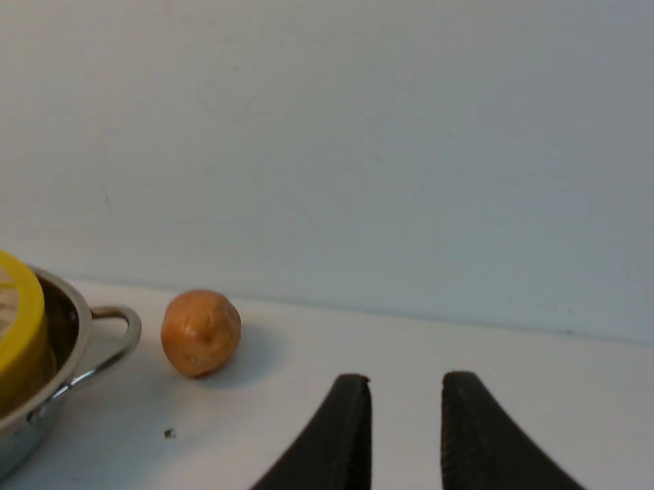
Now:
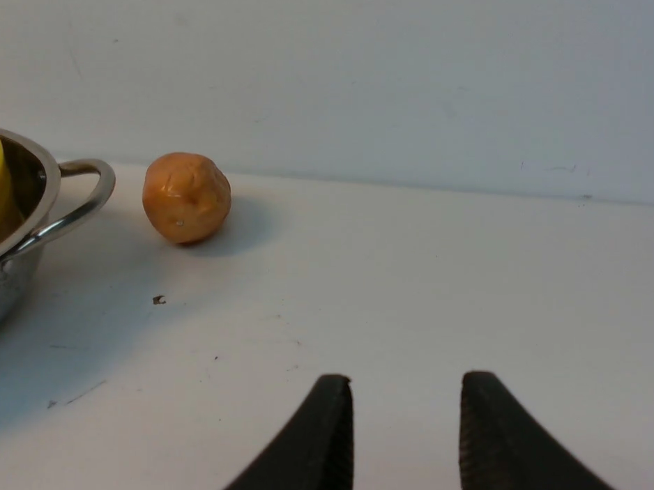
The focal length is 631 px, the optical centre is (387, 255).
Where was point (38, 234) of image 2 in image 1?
[71, 383]
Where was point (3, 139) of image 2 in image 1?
[43, 283]
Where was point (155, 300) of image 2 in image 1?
[166, 433]
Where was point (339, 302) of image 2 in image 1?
hidden
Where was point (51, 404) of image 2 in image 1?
out of view
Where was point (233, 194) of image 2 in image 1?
[242, 326]
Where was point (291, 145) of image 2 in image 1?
[298, 276]
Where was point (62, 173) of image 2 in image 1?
[93, 316]
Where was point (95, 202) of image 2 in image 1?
[124, 352]
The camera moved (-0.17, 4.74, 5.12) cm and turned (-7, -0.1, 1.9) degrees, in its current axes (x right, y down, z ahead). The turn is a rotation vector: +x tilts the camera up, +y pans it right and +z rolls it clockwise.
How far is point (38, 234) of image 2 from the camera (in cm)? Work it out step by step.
Same point in image 1: (71, 383)
Lens distortion: small
Without the rotation = (71, 383) rotated by (7, 0.1, -1.9) degrees = (81, 314)
Parallax in y = 314 − 234 = 80 px
Pixels from centre = 314 − 255 = 59 px
Depth = (focal length × move down − pixels from centre × move ahead) / parallax = (631 × 4.74 − 59 × 5.12) / 80 = (2990.94 − 302.08) / 80 = 2688.86 / 80 = 33.6 cm
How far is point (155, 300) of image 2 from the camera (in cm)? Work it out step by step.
Same point in image 1: (166, 433)
Lens distortion: small
Without the rotation = (166, 433) rotated by (7, 0.1, -1.9) degrees = (178, 359)
Parallax in y = 359 − 300 = 59 px
Pixels from centre = 359 − 255 = 104 px
Depth = (focal length × move down − pixels from centre × move ahead) / parallax = (631 × 4.74 − 104 × 5.12) / 59 = (2990.94 − 532.48) / 59 = 2458.46 / 59 = 41.7 cm
